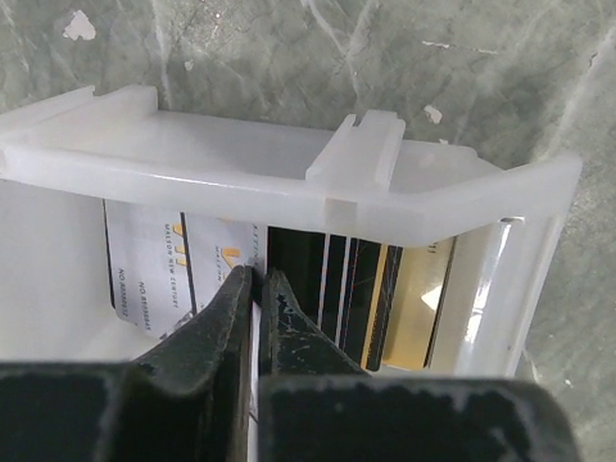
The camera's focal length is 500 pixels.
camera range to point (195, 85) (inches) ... 7.3
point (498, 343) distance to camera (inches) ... 6.4
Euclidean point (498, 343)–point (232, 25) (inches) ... 5.4
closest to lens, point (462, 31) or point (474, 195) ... point (474, 195)
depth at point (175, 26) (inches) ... 7.0
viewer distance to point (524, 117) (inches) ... 6.4
